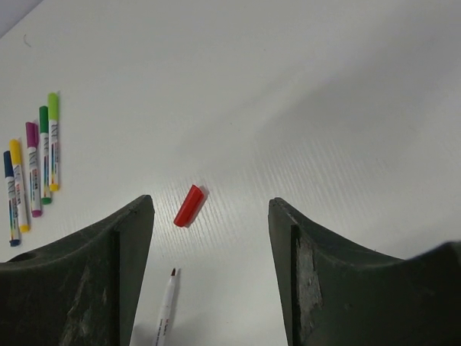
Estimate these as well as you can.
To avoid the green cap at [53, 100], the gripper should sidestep right.
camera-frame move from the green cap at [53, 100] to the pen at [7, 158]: 76 millimetres to the left, 80 millimetres down and 16 millimetres forward
